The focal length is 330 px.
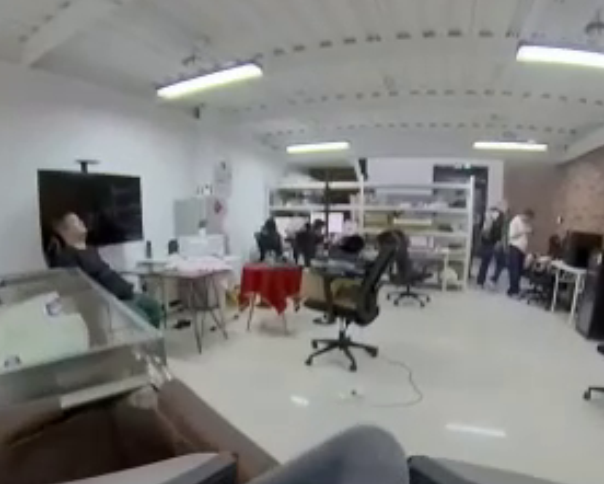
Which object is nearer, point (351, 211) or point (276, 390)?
point (276, 390)

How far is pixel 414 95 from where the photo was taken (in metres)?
4.12

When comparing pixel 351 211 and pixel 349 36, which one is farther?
pixel 351 211

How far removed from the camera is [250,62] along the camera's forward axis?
2638 millimetres

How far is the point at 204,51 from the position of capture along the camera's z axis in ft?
10.22

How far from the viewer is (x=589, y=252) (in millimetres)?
3406

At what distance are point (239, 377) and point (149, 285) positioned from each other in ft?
6.31

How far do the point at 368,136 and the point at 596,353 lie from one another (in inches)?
178.77

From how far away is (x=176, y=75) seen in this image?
3.64m

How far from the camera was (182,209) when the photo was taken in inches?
167.20

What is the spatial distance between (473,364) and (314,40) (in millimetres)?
3352

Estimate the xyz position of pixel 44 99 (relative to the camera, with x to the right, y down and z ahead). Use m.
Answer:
(-2.494, -1.438, 2.715)

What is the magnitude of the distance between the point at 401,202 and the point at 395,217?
0.29 meters

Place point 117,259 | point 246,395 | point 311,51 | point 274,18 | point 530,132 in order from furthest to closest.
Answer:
point 530,132 → point 117,259 → point 311,51 → point 274,18 → point 246,395

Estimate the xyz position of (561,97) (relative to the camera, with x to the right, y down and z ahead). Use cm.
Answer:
(321.6, -193.7, 336.0)

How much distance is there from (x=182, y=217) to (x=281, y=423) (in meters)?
3.12

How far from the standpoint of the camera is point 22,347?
0.36m

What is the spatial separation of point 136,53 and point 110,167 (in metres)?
1.24

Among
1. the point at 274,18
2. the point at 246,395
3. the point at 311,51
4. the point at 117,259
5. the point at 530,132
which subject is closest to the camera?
the point at 246,395

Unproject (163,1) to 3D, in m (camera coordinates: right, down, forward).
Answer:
(-1.068, -1.854, 2.194)

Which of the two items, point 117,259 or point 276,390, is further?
point 117,259

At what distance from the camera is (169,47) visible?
2.93 metres

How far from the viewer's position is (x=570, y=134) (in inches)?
173.12
